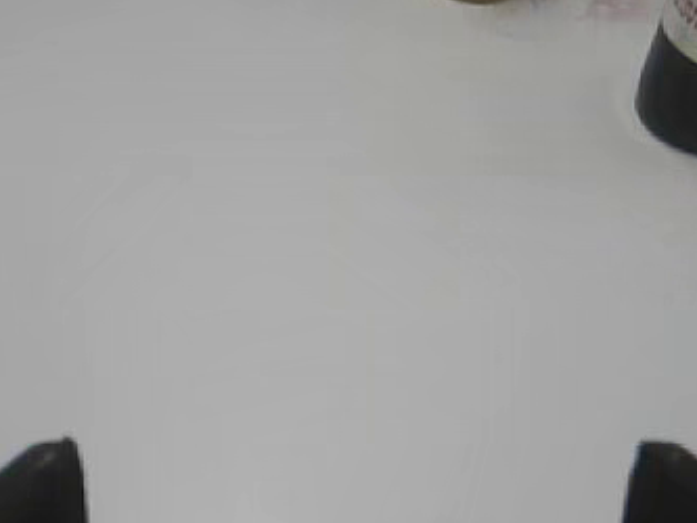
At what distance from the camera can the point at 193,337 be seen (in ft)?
1.264

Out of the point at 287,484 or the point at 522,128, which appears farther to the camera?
the point at 522,128

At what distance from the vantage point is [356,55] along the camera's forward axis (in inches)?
19.24

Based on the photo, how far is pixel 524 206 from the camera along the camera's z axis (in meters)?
0.433

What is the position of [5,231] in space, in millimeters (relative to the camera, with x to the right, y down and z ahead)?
(-138, -12, 414)

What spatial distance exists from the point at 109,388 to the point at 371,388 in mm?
95

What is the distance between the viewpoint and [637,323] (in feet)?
1.304

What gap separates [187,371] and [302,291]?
2.19 inches

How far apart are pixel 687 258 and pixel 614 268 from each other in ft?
0.102

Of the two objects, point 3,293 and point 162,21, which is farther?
point 162,21

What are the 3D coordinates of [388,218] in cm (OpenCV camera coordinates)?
(1.7, -1.8, 42.6)

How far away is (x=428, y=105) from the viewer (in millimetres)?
469

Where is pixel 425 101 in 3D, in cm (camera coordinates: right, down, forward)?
(3.6, -7.4, 47.1)

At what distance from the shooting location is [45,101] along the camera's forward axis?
1.512 feet

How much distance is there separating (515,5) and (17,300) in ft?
0.932

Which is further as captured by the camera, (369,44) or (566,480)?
(369,44)

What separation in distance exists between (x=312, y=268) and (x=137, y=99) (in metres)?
0.125

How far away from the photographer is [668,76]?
0.439 meters

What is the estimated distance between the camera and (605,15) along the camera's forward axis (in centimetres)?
51.6

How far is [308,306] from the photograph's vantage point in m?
0.396

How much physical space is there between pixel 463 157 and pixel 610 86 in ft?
0.286
